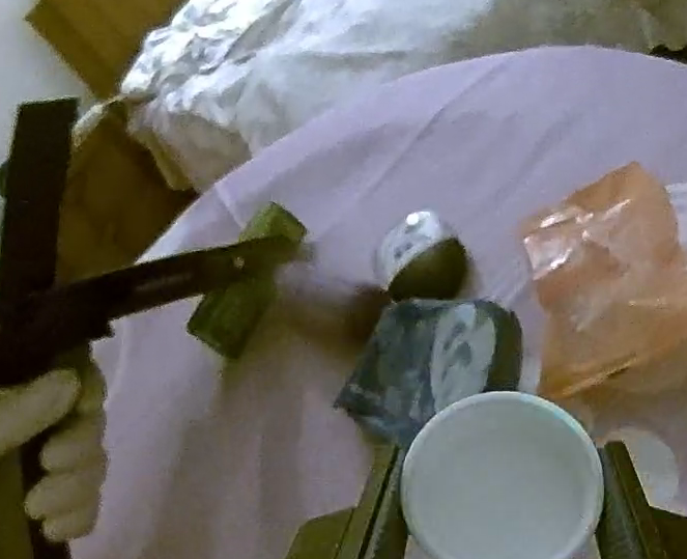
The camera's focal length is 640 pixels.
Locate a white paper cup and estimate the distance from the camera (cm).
(x=505, y=490), 11 cm
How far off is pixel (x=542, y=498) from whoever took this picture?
10 cm
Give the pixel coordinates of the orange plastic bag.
(x=619, y=277)
